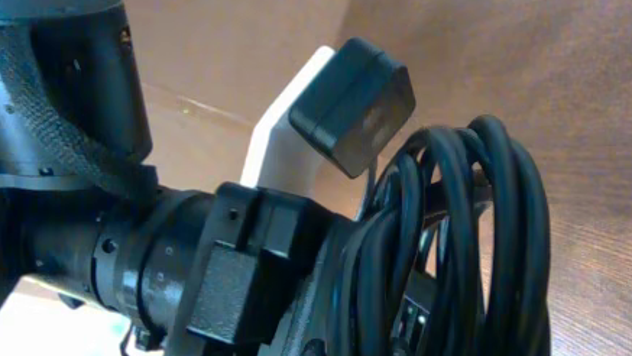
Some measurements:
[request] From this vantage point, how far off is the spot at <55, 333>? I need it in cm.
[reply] 231.8 centimetres
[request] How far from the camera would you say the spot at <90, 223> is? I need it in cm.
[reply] 18.2 centimetres
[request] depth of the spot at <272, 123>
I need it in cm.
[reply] 17.5 centimetres
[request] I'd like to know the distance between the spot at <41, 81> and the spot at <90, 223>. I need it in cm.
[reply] 5.7 centimetres
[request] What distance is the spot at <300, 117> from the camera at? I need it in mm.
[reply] 173 millimetres
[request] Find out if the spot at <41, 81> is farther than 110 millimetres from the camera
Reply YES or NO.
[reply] YES
